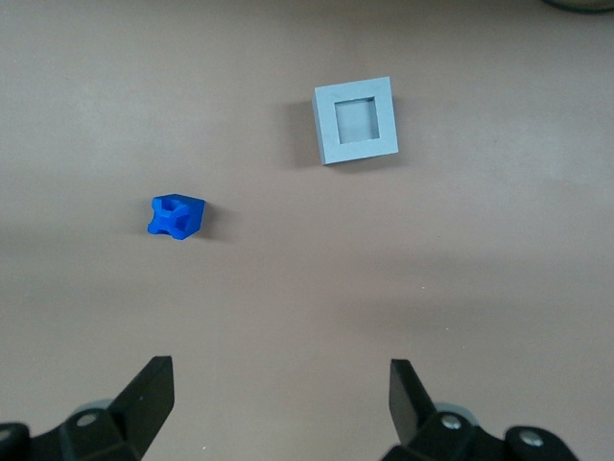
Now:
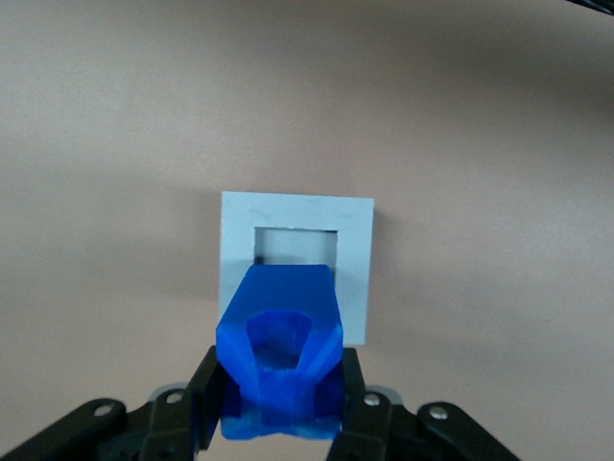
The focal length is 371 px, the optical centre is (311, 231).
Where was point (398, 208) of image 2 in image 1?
[400, 92]
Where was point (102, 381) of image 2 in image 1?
[252, 227]
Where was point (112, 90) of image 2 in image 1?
[227, 56]
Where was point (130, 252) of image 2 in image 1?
[254, 148]
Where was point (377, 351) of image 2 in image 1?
[404, 177]
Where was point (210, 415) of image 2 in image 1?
on the gripper
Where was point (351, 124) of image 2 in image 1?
[364, 48]
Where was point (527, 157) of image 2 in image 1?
[467, 47]
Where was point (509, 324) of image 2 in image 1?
[476, 147]
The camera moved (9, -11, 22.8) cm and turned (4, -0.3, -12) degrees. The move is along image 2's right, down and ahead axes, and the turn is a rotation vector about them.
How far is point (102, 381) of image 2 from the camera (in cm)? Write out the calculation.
Same point in image 1: (252, 227)
Lens distortion: small
Without the rotation = (252, 227) rotated by (-4, 0.3, 12) degrees = (253, 241)
Disparity in x = 253 - 102 = 151 px
Pixels from centre = 253 - 311 = -58 px
Depth = (focal length · move right - pixels from centre · move ahead) / disparity = (371 · 9 - (-58) · 22.8) / 151 = (3339 - (-1322.4)) / 151 = 4661.4 / 151 = 30.9 cm
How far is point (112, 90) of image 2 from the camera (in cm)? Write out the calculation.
Same point in image 1: (227, 56)
Lens distortion: small
Without the rotation = (227, 56) rotated by (-4, 0.3, 12) degrees = (266, 74)
Disparity in x = 266 - 112 = 154 px
Pixels from centre = 266 - 311 = -45 px
Depth = (focal length · move right - pixels from centre · move ahead) / disparity = (371 · 9 - (-45) · 22.8) / 154 = (3339 - (-1026)) / 154 = 4365 / 154 = 28.3 cm
